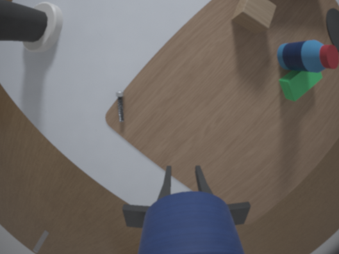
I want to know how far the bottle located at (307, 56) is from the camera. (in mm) Approx. 144 mm.
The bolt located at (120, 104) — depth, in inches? Approx. 9.1 in.
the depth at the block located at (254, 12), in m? Approx. 0.155 m.
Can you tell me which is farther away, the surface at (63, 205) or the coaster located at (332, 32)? The surface at (63, 205).
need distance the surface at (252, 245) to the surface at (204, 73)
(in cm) Approx. 214.8 cm.
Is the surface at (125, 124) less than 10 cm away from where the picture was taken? No.
